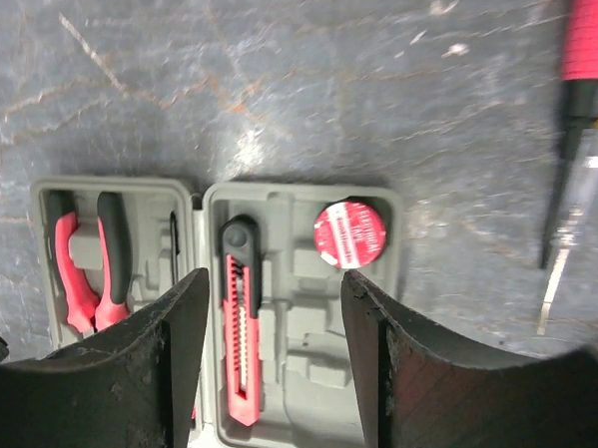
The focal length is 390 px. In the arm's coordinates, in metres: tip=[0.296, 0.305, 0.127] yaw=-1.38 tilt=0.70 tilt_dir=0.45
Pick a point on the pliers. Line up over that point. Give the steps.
Pliers: pixel (89, 311)
Where the gripper would land: (311, 225)
Error right in the picture: about -0.165 m
Error up in the picture: about -0.070 m
Picture right, in the arm's axes = (cos(yaw), sin(yaw)) = (cos(-1.38), sin(-1.38)) = (0.190, -0.982)
Picture up, in the arm's axes = (-sin(yaw), cos(yaw)) = (0.982, 0.190)
Move = error right * picture right + error up * picture up = -0.165 * (0.190, -0.982) + (-0.070) * (0.982, 0.190) = (-0.100, 0.149) m
Target = tip + move = (0.296, 0.305) + (-0.100, 0.149) = (0.196, 0.454) m
Distance to move = sqrt((-0.100)^2 + 0.149^2) = 0.179 m
Lined up before moving (within 0.02 m)? 0.179 >= 0.02, so no
